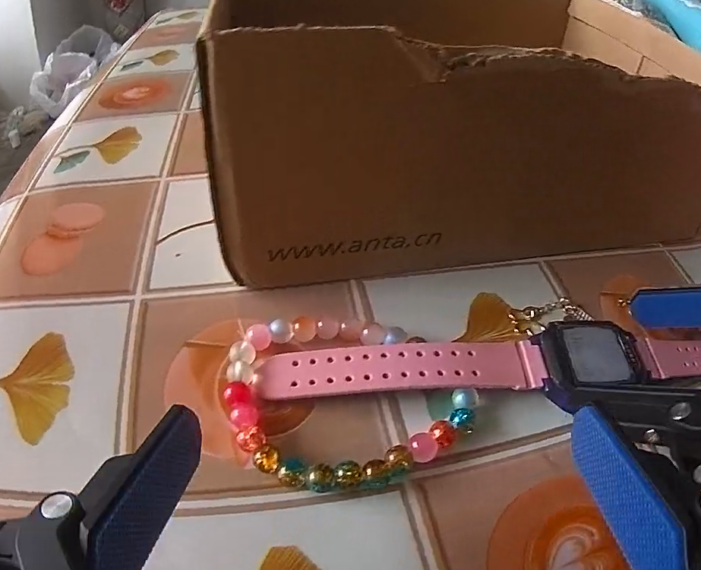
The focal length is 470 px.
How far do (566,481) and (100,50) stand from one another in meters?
1.92

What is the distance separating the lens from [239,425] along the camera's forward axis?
0.16 m

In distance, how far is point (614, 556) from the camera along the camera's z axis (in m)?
0.13

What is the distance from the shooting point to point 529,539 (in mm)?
135

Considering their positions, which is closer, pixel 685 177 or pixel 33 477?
pixel 33 477

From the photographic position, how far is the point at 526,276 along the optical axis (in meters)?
0.23

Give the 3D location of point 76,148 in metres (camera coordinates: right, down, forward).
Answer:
(-0.203, -0.098, 0.290)

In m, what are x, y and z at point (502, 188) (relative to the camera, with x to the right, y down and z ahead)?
(0.066, -0.042, 0.193)

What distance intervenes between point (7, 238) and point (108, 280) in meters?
0.09

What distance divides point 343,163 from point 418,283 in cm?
7.6

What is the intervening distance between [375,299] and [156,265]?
0.11 m

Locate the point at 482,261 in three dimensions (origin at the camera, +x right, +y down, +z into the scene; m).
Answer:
(0.066, -0.012, 0.228)

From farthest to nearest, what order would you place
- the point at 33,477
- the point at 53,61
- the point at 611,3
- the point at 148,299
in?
the point at 53,61 → the point at 611,3 → the point at 148,299 → the point at 33,477

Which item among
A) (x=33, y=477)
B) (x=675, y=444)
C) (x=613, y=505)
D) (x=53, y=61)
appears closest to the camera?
(x=613, y=505)

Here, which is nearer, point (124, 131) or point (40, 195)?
point (40, 195)

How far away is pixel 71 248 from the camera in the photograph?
22.0cm

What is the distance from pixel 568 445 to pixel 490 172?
11.6 centimetres

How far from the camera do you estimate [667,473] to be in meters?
0.07

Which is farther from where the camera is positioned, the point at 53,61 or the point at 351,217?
the point at 53,61

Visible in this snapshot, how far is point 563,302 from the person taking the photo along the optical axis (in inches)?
8.41

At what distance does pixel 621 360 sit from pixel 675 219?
0.14 meters

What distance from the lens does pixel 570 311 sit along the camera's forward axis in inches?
8.25

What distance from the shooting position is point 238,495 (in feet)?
0.47
